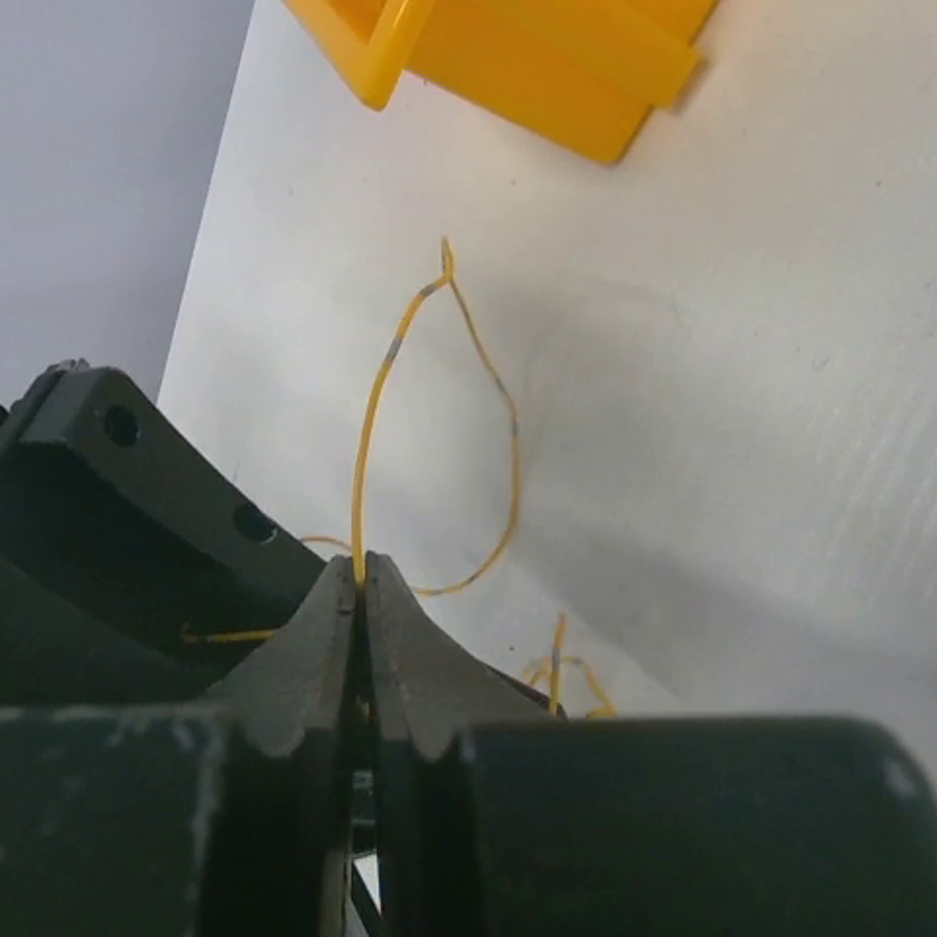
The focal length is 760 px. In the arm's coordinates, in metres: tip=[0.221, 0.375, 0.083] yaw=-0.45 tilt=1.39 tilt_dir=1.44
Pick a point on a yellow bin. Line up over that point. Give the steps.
Yellow bin: pixel (572, 69)
Going straight down, the gripper lands at: (362, 568)
Gap right in the image ≈ 0.034 m
Gap up in the image ≈ 0.116 m
Image right, in the arm's axes = (cos(yaw), sin(yaw)) = (cos(-0.45), sin(-0.45)) = (0.900, -0.435)
Image up, in the arm's axes = (-sin(yaw), cos(yaw)) = (0.435, 0.900)
Move = gap right × image right + gap up × image up = 0.034 × (0.900, -0.435) + 0.116 × (0.435, 0.900) = (0.081, 0.090) m
Goal = tip + move = (0.221, 0.375) + (0.081, 0.090) = (0.302, 0.465) m
Distance to move = √(0.081² + 0.090²) = 0.121 m
Lined up already (within 0.02 m)? 0.121 ≥ 0.02, so no
